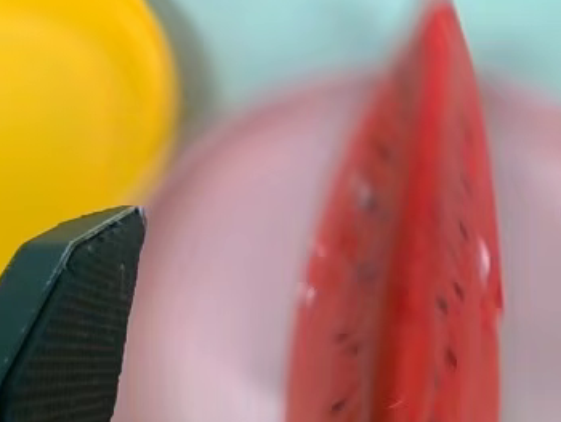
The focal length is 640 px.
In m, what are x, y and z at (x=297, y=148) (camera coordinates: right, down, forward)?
(0.006, -0.023, 0.231)

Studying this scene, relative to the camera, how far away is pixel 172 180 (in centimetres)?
22.5

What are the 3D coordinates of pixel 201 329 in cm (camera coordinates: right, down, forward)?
(-2.6, 3.9, 21.0)

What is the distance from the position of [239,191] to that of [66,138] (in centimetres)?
8.1

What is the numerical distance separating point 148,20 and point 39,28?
0.194ft

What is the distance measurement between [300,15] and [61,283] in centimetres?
22.2

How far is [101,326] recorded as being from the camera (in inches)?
3.26

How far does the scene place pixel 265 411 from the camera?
200mm

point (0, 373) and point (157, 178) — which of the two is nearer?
point (0, 373)

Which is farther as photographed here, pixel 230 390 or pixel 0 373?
pixel 230 390

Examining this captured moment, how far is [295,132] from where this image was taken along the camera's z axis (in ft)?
0.764

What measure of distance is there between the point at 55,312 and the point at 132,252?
29 mm

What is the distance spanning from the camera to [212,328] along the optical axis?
0.689ft

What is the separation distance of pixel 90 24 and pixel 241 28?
6.6cm

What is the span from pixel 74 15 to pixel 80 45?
0.64 inches

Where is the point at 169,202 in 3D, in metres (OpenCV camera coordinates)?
(-0.039, -0.003, 0.222)

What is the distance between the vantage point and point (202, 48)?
0.267 metres

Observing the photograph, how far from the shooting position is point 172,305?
213mm

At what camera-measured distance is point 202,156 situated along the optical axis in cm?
22.8

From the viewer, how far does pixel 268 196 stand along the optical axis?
0.225 meters
